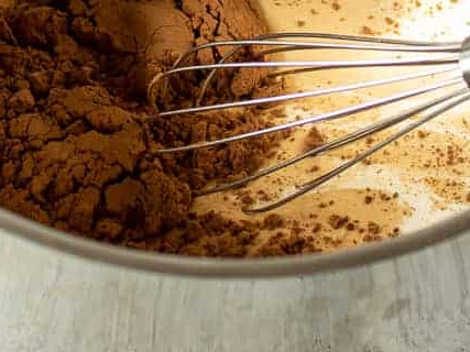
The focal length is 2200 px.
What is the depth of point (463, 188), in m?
0.587
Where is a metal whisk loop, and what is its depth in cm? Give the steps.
Location: (320, 116)
Opposite edges: (156, 151), (462, 85)
Size in the image = sqrt((462 - 156)^2 + (151 - 85)^2) = 313 px
Real size: about 8.0 cm
Distance from the camera = focal length * real size / size in the image = 2200 * 8.0 / 313 = 56.2 cm
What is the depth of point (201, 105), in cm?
59.2
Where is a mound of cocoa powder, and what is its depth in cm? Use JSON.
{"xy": [75, 72], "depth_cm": 58.8}
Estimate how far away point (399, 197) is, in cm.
58.2
